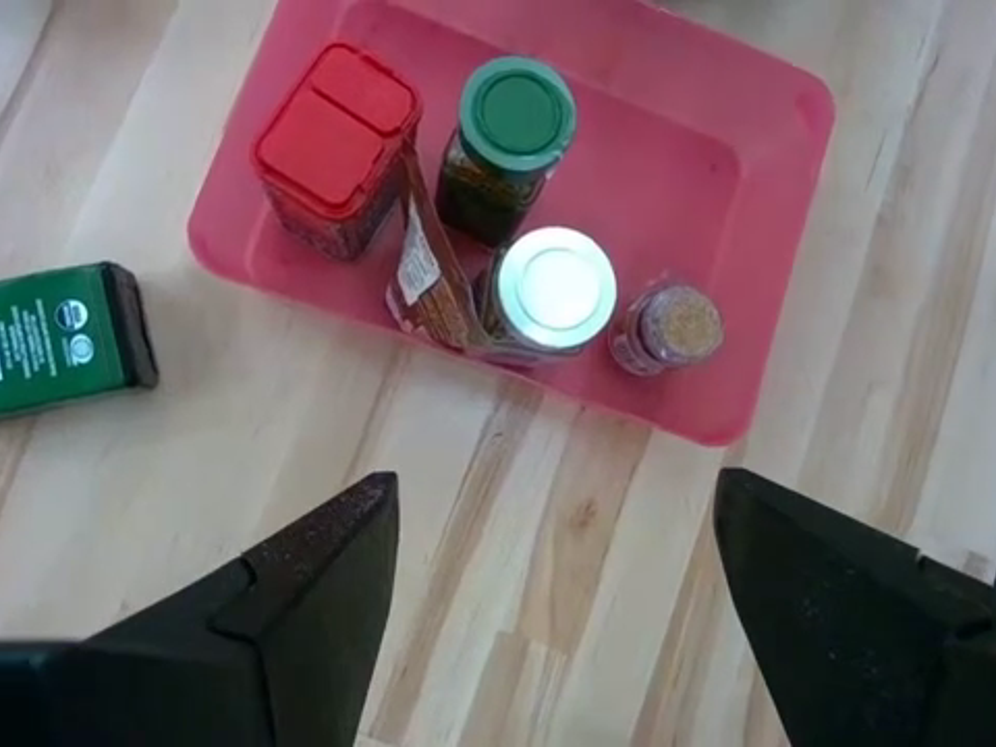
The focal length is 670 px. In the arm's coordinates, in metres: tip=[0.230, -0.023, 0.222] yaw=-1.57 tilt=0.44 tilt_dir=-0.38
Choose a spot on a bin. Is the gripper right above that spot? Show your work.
Bin: pixel (741, 312)
Going straight down, the gripper lands at: (440, 446)
Gap right in the picture: about 0.149 m
Gap up in the picture: about 0.068 m
Picture right, in the arm's axes = (cos(yaw), sin(yaw)) = (cos(-1.57), sin(-1.57)) = (0.001, -1.000)
Picture up, in the arm's axes = (-sin(yaw), cos(yaw)) = (1.000, 0.001)
Move = gap right * picture right + gap up * picture up = 0.149 * (0.001, -1.000) + 0.068 * (1.000, 0.001) = (0.068, -0.149) m
Target = tip + move = (0.230, -0.023) + (0.068, -0.149) = (0.298, -0.172) m
Distance to move = sqrt(0.068^2 + (-0.149)^2) = 0.164 m
Lined up (within 0.02 m)? 0.164 >= 0.02, so no
